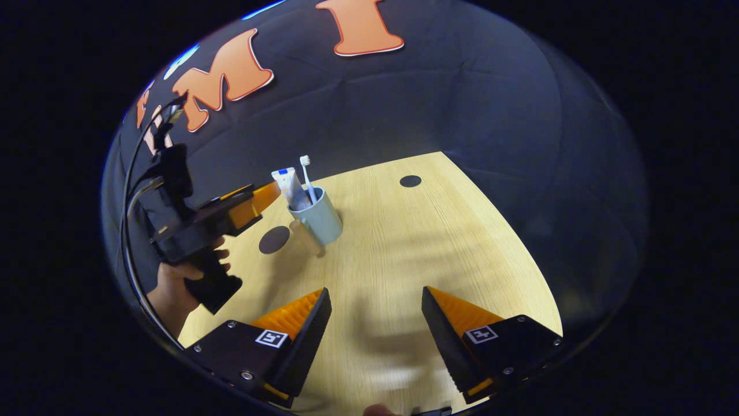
Query: Between the wooden desk @ (415,248) and the spot at pixel (392,80), which is at greater depth? Format: JSON
Result: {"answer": "spot at pixel (392,80)"}
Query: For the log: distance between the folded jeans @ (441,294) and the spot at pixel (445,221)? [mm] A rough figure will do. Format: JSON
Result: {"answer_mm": null}
Query: how far is it the dark round coaster @ (274,240) to the spot at pixel (292,111)
[mm] A rough figure will do. Format: JSON
Result: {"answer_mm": 363}
Query: Can you tell how far the cup is from the camera? [mm] A rough figure will do. Format: JSON
Result: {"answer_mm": 297}
